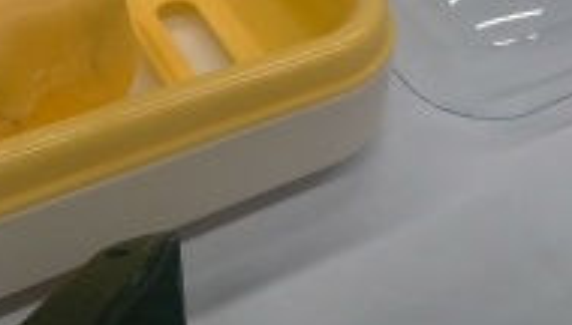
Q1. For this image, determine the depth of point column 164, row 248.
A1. Around 9.4 cm

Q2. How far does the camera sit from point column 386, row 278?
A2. Around 12.7 cm

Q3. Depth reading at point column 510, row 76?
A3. Around 16.8 cm

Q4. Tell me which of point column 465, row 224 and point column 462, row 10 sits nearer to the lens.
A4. Point column 465, row 224

